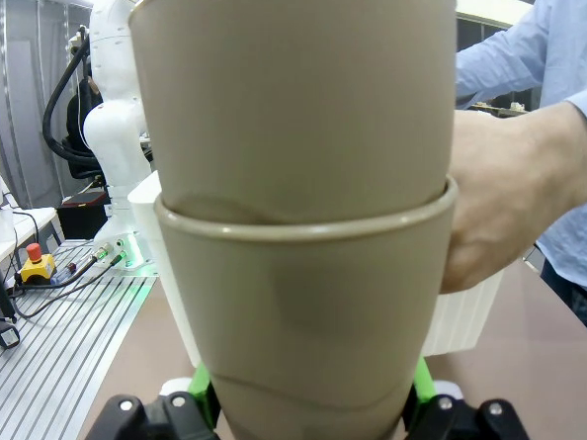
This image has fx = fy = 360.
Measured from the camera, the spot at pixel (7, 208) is 74.0 centimeters away.
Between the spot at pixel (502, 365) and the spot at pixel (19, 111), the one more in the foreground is the spot at pixel (502, 365).
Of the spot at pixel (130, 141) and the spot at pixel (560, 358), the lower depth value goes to the spot at pixel (560, 358).
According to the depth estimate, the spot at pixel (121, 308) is 66.6 centimeters from the camera.
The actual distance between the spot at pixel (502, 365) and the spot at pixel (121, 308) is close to 68.3 centimeters.
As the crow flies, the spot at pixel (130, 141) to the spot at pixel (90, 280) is 33.1 centimeters.
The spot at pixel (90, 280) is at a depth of 72.6 centimeters.
